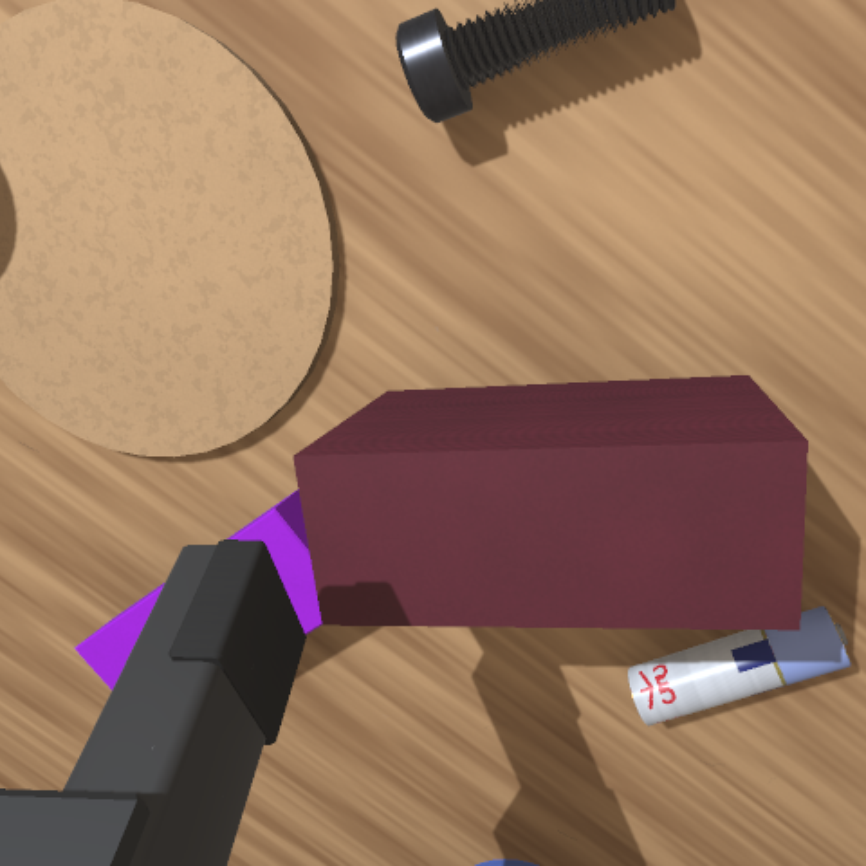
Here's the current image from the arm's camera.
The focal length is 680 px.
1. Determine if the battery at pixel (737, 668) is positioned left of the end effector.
No
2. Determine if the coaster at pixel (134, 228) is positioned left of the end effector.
Yes
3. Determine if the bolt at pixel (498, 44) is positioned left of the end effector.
Yes
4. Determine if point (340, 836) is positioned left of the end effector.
Yes
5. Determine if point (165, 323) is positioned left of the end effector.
Yes
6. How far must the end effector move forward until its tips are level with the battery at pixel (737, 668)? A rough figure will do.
Approx. 2 centimeters
